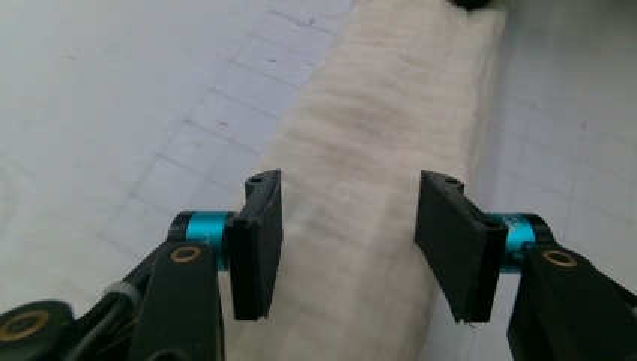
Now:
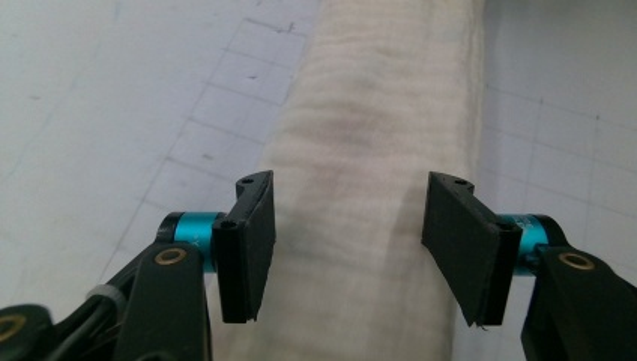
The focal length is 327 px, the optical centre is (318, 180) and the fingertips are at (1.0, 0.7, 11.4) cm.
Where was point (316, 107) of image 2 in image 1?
[337, 94]
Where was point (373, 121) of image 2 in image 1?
[386, 115]
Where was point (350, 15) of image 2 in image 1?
[381, 23]
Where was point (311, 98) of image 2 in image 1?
[334, 86]
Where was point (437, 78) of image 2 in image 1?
[451, 88]
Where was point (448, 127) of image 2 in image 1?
[455, 130]
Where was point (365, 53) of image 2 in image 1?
[389, 57]
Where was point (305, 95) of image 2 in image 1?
[329, 82]
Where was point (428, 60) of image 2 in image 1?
[445, 73]
